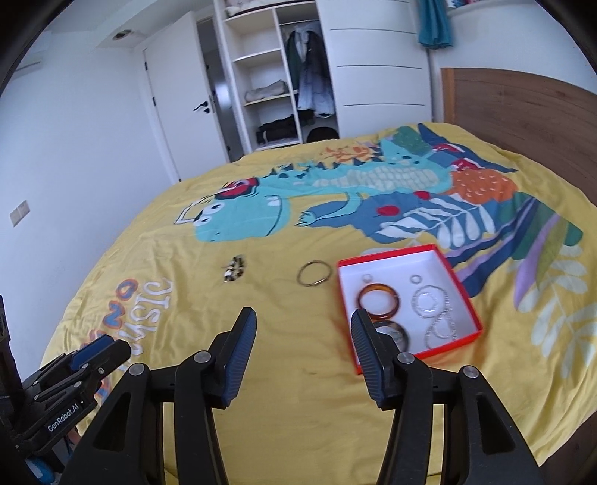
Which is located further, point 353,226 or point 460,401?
point 353,226

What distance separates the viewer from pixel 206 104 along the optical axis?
1.49 m

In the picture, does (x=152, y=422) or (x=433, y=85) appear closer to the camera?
(x=152, y=422)

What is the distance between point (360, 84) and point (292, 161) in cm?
87.6

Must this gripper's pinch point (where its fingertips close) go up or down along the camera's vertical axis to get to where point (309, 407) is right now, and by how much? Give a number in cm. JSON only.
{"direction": "down", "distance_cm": 17.1}

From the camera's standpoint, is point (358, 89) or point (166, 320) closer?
point (166, 320)

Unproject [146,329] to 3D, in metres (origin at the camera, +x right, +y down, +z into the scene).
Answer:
(-0.343, 0.163, 0.396)

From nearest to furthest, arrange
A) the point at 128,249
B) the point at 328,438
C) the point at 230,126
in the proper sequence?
the point at 328,438
the point at 128,249
the point at 230,126

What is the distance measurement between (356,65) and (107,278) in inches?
70.33

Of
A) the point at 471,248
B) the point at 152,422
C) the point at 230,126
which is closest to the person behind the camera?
the point at 152,422

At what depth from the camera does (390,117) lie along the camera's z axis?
1.35 meters

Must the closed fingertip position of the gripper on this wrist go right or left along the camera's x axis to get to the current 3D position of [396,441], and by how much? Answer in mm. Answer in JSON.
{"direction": "right", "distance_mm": 23}

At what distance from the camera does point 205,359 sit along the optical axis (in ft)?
0.24

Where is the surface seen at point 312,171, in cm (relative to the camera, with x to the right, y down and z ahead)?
(3.5, -33.4, 87.9)

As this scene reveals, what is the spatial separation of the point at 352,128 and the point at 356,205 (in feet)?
3.67

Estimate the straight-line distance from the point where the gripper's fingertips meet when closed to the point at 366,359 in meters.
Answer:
0.05

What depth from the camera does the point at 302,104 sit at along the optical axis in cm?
137.4

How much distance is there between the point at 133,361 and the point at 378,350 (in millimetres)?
479

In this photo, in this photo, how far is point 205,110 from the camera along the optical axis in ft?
5.01

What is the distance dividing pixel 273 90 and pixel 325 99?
400 mm

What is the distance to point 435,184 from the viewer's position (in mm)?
645

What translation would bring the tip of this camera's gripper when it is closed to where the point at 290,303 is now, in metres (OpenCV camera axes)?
(-0.025, 0.054, 0.285)

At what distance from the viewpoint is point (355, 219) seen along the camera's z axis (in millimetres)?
566

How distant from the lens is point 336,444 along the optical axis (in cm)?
21.4

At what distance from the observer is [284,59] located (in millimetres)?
1157

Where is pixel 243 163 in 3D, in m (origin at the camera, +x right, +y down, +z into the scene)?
(-0.326, -0.488, 1.144)

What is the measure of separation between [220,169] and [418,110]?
144.3cm
